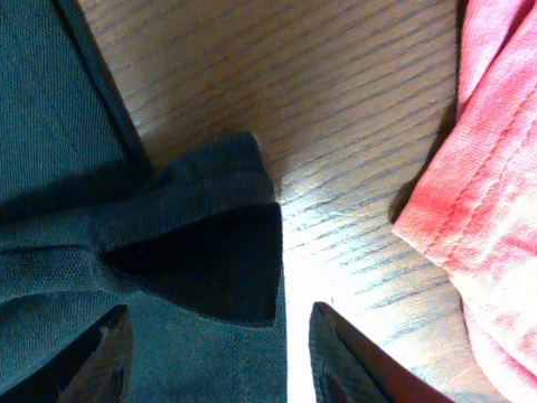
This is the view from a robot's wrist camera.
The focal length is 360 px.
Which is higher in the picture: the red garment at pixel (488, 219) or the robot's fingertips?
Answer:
the red garment at pixel (488, 219)
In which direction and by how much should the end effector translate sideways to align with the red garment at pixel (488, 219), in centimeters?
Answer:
8.1 centimeters to the right
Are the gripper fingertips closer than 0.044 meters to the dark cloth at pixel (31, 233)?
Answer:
no
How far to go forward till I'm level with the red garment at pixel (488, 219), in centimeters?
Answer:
approx. 2.4 centimeters
